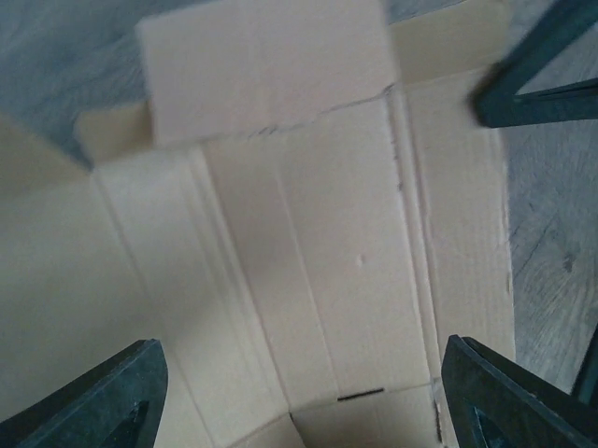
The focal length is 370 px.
[request] Please estimate how far the box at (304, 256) lies ahead of the gripper tips along its pointing axis. Roughly is fine.
[reply] The box is 93 mm ahead.
